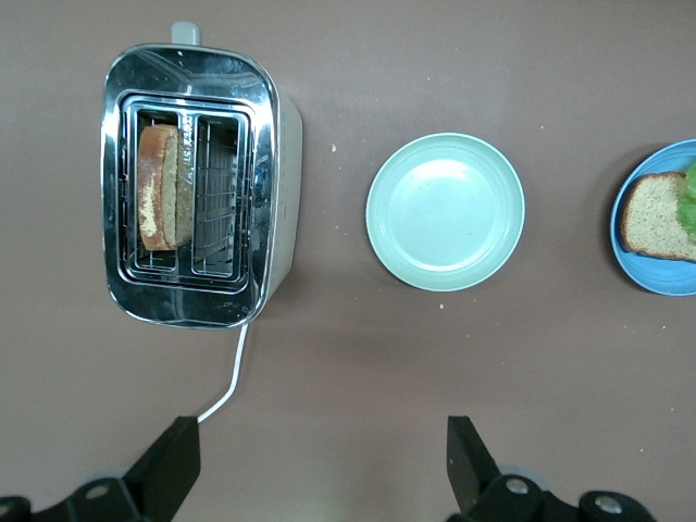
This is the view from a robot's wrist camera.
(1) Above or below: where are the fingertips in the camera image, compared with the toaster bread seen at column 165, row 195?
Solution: below
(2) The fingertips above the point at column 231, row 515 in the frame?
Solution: yes
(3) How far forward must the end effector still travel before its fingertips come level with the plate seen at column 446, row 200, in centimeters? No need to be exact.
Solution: 39 centimeters
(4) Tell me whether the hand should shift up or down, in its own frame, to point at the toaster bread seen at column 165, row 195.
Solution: up
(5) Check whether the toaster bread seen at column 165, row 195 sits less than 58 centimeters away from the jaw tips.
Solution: yes
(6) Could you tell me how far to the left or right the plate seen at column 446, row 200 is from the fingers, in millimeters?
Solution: 131 millimeters to the right
